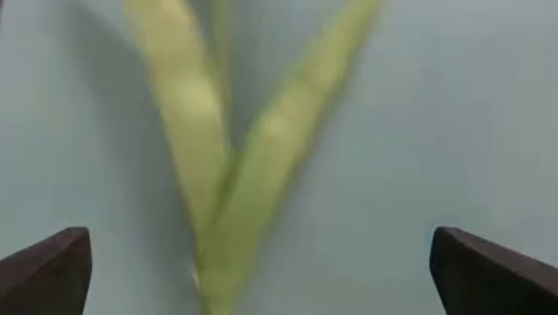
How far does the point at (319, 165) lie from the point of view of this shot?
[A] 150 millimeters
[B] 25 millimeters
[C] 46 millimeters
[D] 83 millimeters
A
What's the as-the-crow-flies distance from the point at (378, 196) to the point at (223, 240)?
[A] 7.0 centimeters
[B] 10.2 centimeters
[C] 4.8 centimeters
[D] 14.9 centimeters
C
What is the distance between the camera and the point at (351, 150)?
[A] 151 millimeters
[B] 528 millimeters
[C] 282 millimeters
A
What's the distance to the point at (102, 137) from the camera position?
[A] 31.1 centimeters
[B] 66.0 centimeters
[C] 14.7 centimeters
C
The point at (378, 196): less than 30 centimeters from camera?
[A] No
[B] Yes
B
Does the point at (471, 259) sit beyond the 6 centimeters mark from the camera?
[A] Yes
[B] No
A
